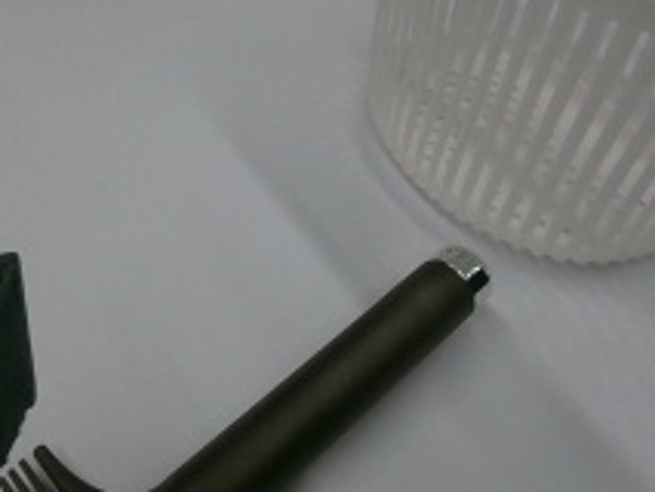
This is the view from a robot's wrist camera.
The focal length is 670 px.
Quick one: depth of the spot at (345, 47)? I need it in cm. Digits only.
28.7

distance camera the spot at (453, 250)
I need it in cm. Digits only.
18.5

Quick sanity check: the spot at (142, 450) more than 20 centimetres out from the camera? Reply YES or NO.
NO

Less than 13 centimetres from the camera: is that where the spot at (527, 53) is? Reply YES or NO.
NO

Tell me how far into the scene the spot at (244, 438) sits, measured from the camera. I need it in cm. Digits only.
14.6

